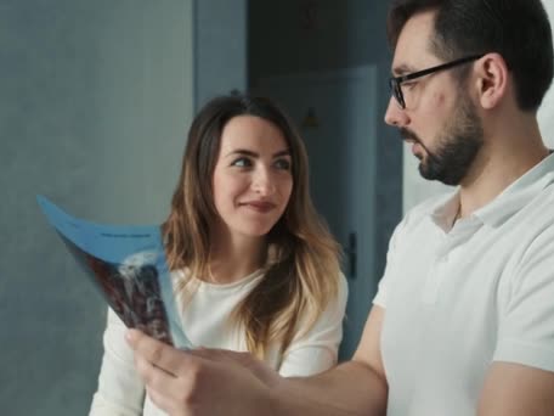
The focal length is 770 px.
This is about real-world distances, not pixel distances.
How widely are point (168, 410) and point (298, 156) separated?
103 cm

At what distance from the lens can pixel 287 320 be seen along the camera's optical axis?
1765mm

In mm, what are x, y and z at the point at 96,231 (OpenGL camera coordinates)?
(-216, -28, -940)

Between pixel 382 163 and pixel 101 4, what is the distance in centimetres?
192

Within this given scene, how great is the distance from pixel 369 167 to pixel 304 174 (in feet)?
8.65

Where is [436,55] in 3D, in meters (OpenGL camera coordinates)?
(0.26, 0.25, -1.24)

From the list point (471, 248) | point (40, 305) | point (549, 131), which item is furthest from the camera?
point (40, 305)

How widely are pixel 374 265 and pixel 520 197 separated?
337 cm

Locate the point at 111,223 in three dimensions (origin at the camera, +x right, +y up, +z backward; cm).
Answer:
(-70, -6, -333)

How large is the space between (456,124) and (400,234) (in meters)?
0.30

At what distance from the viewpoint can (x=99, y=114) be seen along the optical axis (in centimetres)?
326

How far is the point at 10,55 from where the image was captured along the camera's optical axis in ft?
10.00

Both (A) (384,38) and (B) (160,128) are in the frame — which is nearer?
(B) (160,128)

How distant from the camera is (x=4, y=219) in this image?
304 centimetres

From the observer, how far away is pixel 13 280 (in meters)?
3.07

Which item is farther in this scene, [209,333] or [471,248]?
[209,333]

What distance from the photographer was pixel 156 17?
339 cm

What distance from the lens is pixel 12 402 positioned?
3.10 m

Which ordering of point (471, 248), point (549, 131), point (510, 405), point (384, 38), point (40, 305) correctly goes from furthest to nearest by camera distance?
point (384, 38)
point (40, 305)
point (549, 131)
point (471, 248)
point (510, 405)

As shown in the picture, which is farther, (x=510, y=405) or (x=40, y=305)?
(x=40, y=305)

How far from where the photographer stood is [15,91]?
3062mm

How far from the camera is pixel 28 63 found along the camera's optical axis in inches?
122

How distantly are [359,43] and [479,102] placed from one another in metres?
3.48
